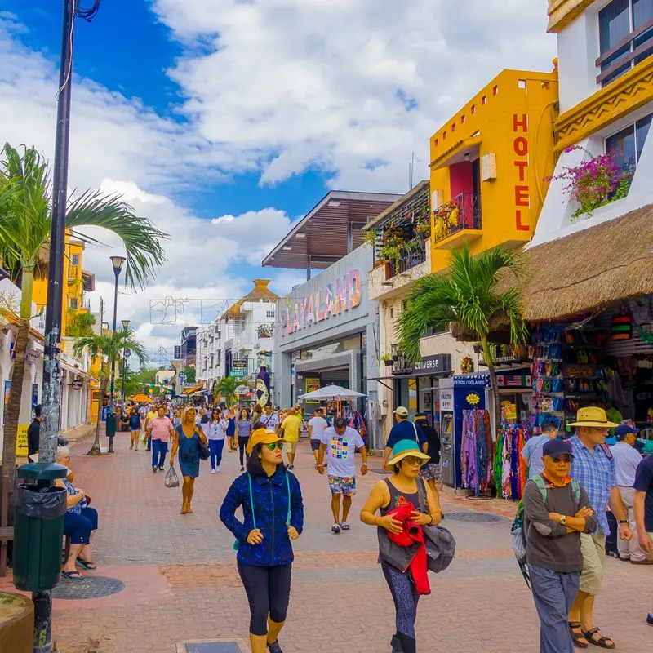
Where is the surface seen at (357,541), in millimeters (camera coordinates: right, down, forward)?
(422, 2889, 9883)

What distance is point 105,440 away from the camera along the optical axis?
35688 millimetres

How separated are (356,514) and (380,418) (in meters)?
13.4

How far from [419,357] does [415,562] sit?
32.6ft

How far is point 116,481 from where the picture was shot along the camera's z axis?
17.1 metres

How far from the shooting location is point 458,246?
18516 mm

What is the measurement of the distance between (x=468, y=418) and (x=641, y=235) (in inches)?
201

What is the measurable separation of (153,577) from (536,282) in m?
8.17

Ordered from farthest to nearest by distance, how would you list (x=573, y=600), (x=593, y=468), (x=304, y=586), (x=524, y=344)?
1. (x=524, y=344)
2. (x=304, y=586)
3. (x=593, y=468)
4. (x=573, y=600)

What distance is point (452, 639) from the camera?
19.1 feet

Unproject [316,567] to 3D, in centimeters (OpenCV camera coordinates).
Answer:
(-12, 273, 833)

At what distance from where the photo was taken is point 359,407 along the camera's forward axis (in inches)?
1133

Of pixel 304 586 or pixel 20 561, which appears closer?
pixel 20 561

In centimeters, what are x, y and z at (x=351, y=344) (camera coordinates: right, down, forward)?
(104, 76, 3059)

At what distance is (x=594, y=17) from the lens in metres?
14.8

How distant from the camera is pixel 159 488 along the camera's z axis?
15.7 metres

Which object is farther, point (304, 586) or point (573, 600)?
point (304, 586)

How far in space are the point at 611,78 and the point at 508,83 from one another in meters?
2.85

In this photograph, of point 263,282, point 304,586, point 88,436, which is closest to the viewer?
point 304,586

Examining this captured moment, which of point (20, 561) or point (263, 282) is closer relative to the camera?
point (20, 561)

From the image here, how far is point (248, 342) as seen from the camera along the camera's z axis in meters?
64.8

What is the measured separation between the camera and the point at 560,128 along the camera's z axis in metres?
15.8

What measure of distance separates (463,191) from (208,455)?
1045cm
